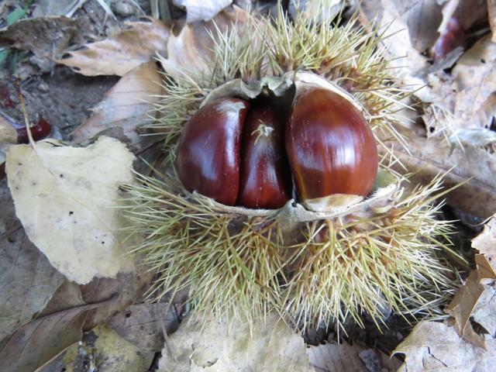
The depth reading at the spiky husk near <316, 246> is 15.9 centimeters.
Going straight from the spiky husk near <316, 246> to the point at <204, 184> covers 3.5 centimeters.
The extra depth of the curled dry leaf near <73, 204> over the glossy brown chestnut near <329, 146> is 2.5 centimeters.
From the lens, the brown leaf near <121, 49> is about 20.8 centimeters away.
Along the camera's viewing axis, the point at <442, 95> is 21.5 centimeters out.
